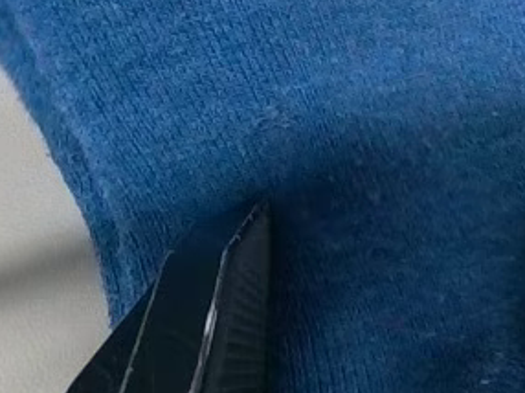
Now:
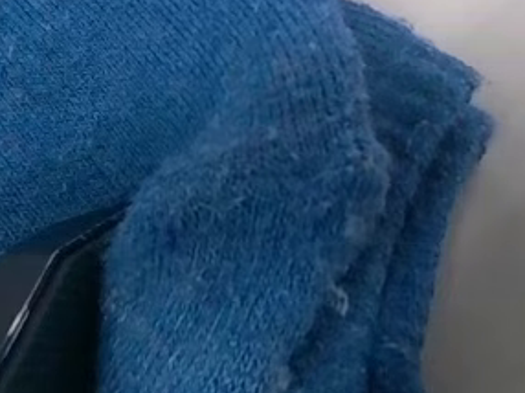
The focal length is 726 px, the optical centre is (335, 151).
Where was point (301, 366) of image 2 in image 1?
on the gripper
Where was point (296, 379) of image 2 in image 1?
on the gripper
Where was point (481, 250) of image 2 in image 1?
out of view
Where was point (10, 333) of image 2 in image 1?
on the gripper
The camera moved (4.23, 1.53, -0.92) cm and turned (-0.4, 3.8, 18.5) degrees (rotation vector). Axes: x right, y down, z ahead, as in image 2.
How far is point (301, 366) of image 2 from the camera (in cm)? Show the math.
Match in image 1: it moves with the camera, so can't triangulate
Depth ≈ 7.3 cm
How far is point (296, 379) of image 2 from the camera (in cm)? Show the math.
Match in image 1: it moves with the camera, so can't triangulate
Depth ≈ 7.3 cm
